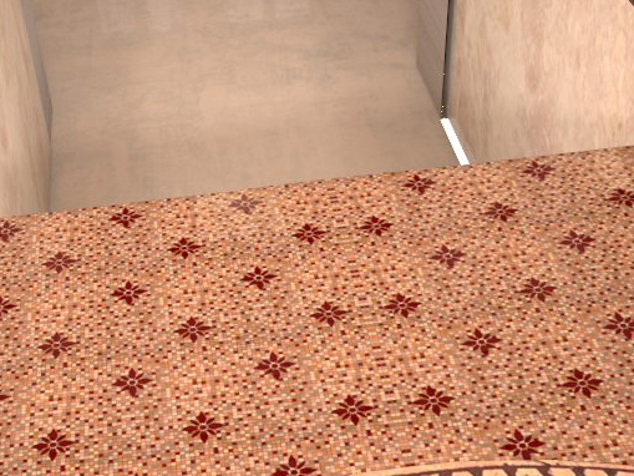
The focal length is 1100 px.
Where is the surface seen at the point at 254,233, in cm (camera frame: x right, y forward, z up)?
(-28, 500, 2)

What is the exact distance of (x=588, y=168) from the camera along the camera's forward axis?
533 centimetres

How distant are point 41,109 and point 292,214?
607cm

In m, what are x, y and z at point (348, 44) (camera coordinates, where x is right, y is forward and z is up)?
(0.33, 12.39, 2.15)

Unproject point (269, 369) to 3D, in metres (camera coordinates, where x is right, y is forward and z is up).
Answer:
(-0.19, 4.32, -0.52)

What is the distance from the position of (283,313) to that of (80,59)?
848 centimetres

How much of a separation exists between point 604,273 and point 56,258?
238 centimetres

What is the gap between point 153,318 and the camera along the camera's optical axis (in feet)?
15.0

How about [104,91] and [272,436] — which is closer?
[272,436]

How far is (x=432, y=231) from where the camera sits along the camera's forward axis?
4.99 metres

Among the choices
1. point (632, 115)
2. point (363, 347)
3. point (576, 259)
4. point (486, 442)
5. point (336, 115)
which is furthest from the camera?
point (336, 115)

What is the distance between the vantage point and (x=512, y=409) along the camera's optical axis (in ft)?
13.6

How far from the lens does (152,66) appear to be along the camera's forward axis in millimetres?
12139

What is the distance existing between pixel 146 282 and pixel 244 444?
1033 millimetres

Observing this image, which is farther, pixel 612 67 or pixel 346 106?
pixel 346 106

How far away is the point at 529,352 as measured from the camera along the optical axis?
4.38 meters

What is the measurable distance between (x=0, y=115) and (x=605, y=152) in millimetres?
4533

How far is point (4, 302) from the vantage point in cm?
465

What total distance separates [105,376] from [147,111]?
742cm

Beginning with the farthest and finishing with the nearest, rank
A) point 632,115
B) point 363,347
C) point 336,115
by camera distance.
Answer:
point 336,115, point 632,115, point 363,347

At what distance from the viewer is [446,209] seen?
511 centimetres

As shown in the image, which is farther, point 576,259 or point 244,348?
point 576,259

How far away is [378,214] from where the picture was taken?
5.09m
